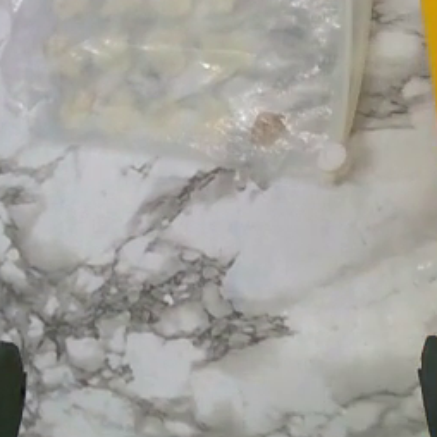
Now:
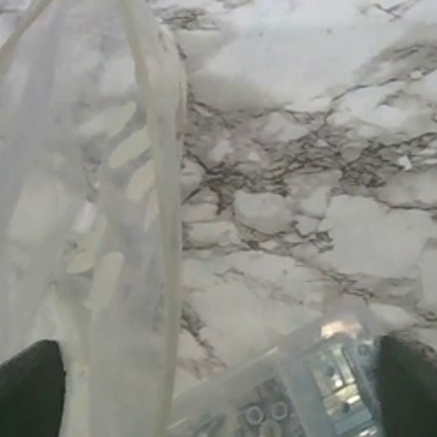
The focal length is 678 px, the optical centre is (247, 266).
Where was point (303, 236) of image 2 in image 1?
[114, 371]
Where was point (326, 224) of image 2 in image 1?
[126, 358]
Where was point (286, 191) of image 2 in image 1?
[97, 334]
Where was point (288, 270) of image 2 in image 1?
[108, 401]
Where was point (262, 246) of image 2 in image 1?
[89, 383]
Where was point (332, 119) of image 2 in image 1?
[118, 268]
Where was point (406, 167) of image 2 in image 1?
[170, 303]
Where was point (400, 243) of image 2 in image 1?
[175, 368]
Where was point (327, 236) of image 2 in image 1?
[129, 368]
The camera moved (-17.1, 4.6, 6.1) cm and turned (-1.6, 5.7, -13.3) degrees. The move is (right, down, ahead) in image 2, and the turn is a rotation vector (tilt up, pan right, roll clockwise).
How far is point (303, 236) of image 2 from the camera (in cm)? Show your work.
In image 1: (114, 371)
Lens distortion: small
Without the rotation = (114, 371) rotated by (1.6, -5.7, 13.3) degrees = (24, 312)
Disparity in x = 24 - 303 = -279 px
Pixels from centre = 24 - 247 = -223 px
Depth = (focal length × move right - pixels from centre × move ahead) / disparity = (678 × (-17.1) - (-223) × 6.1) / (-279) = (-11593.8 - (-1360.3)) / (-279) = -10233.5 / (-279) = 36.7 cm
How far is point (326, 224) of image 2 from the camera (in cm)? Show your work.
In image 1: (126, 358)
Lens distortion: small
Without the rotation = (126, 358) rotated by (1.6, -5.7, 13.3) degrees = (40, 302)
Disparity in x = 40 - 326 = -286 px
Pixels from centre = 40 - 247 = -207 px
Depth = (focal length × move right - pixels from centre × move ahead) / disparity = (678 × (-17.1) - (-207) × 6.1) / (-286) = (-11593.8 - (-1262.7)) / (-286) = -10331.1 / (-286) = 36.1 cm
